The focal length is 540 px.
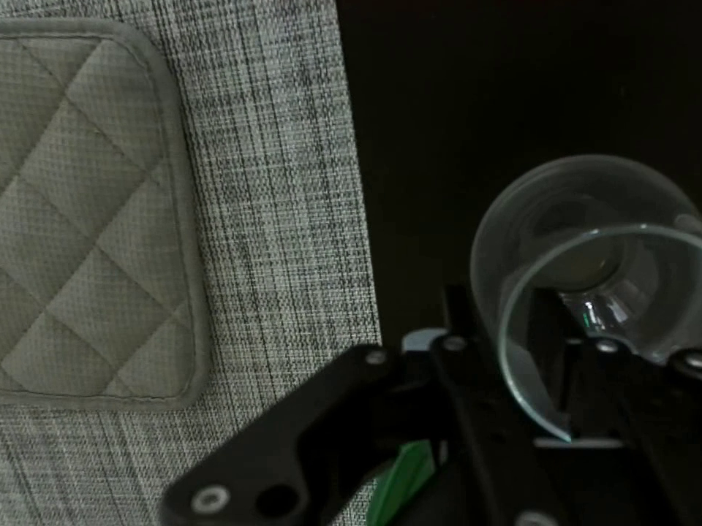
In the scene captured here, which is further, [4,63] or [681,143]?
[4,63]

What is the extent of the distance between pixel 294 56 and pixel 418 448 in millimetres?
193

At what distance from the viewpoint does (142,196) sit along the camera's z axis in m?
0.283

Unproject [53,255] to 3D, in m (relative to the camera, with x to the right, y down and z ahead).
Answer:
(-0.160, -0.004, 0.306)

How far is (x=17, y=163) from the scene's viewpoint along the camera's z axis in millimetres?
293

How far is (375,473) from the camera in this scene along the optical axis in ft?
0.392

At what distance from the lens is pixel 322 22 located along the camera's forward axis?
241 mm

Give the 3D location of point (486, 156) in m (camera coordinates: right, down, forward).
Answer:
(0.062, -0.049, 0.241)

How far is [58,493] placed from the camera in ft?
1.235

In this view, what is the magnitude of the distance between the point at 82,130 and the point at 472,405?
0.256 metres

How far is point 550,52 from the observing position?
221 millimetres

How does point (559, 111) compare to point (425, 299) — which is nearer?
point (559, 111)

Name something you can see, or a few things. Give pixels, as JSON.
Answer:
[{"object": "clear glass cup", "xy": [630, 285]}]

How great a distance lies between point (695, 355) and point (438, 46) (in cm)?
16.9

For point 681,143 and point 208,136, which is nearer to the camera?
point 681,143

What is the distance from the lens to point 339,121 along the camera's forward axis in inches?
9.95

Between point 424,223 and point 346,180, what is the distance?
1.71 inches

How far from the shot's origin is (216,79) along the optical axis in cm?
26.1
